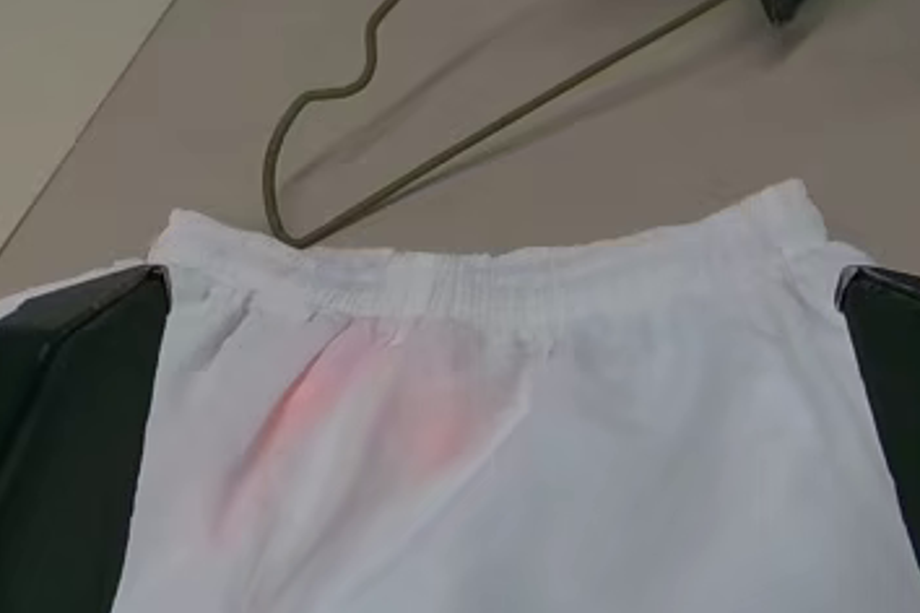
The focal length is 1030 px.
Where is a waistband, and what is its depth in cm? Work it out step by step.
Pixel: (539, 287)
Edge pixels: (212, 277), (809, 247)
Apparent size = √((809 - 212)² + (277 - 247)²) = 598 px
Physical size ≈ 21.1 cm
Distance = focal length · physical size / apparent size = 1030 · 21.1 / 598 = 36.3 cm
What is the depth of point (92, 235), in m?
0.439
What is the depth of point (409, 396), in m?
0.324
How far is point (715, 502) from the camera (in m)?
0.275
